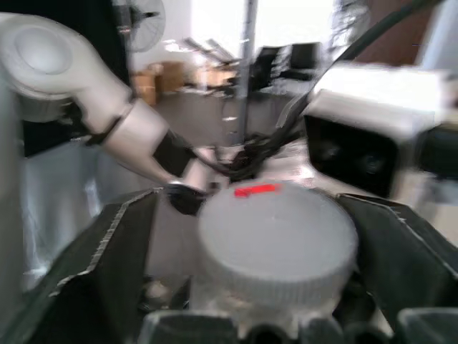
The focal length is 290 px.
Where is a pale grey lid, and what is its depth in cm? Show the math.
Position in the image: (279, 247)
Edges: (199, 241), (356, 244)
Size in the image = sqrt((356 - 199)**2 + (244 - 241)**2) = 157 px
Actual size ~ 4.8 cm
Depth = focal length * actual size / size in the image = 290 * 4.8 / 157 = 8.9 cm
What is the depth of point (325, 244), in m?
0.09
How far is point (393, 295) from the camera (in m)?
0.07
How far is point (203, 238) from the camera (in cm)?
9.1
